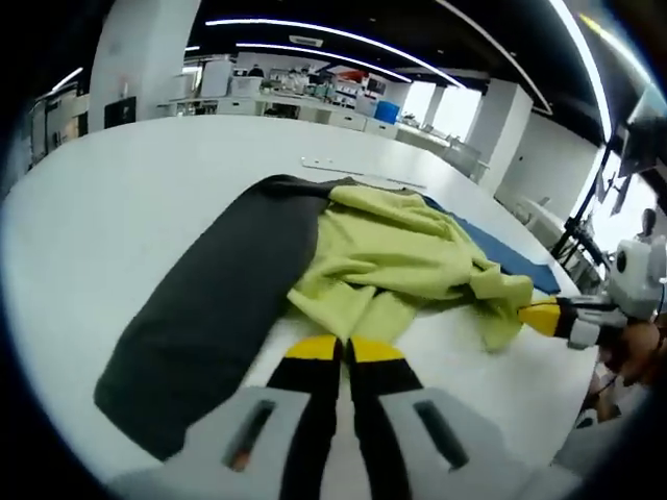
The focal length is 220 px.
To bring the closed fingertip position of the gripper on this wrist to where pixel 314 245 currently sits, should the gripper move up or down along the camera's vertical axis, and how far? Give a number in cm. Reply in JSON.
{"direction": "up", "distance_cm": 5.1}

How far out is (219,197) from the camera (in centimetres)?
26.3

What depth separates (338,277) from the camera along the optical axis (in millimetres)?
199

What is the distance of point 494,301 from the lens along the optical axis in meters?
0.203

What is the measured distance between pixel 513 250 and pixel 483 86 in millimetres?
5293

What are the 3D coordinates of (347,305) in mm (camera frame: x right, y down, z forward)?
(5, 49, 175)

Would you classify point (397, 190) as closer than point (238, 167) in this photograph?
No

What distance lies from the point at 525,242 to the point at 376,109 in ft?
7.907

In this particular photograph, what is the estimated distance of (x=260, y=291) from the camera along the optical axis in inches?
6.42

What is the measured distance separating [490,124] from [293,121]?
4.131 metres

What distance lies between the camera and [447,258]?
0.707ft

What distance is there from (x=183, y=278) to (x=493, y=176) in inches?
185.92

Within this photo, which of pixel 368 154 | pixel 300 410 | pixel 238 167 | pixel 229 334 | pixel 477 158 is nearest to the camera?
pixel 300 410

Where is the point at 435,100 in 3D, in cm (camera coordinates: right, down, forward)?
(248.8, -386.6, 451.9)

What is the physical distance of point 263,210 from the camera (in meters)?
0.244

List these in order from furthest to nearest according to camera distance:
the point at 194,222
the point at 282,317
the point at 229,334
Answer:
the point at 194,222, the point at 282,317, the point at 229,334

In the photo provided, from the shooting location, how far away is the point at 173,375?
9.1 cm

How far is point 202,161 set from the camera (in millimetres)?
341

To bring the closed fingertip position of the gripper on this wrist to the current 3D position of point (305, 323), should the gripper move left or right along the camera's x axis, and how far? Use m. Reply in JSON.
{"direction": "left", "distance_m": 0.025}

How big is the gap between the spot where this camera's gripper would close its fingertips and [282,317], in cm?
5.4

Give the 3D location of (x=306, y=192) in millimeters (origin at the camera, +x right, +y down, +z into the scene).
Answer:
(-46, -72, 286)

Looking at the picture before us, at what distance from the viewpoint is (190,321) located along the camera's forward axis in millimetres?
125

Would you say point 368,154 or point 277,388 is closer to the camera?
point 277,388

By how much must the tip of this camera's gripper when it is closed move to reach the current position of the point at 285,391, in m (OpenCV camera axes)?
(-0.018, 0.004, -0.058)

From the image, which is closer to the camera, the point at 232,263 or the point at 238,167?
the point at 232,263

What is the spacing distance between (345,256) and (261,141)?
1.488ft

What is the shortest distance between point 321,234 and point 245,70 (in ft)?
20.655
